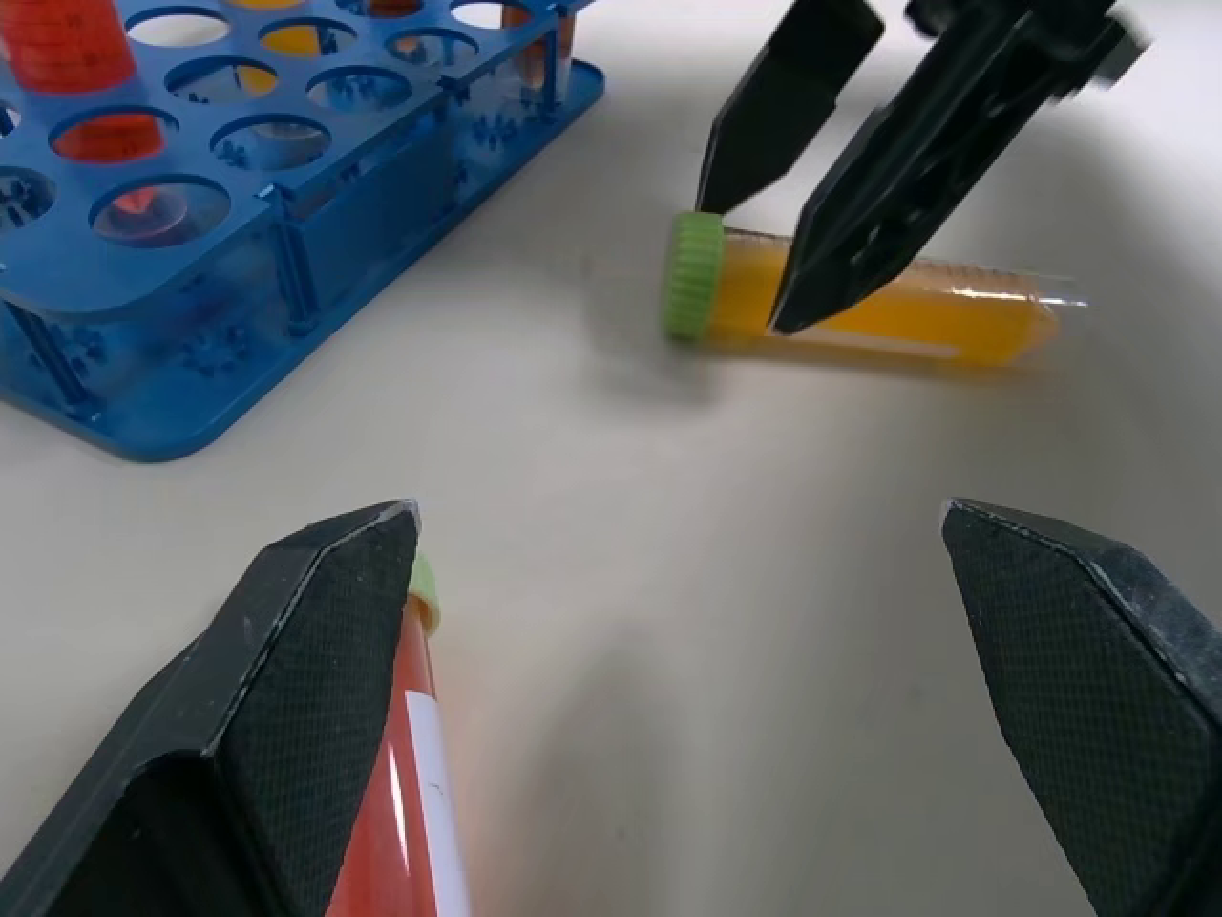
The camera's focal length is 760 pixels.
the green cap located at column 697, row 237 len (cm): 3
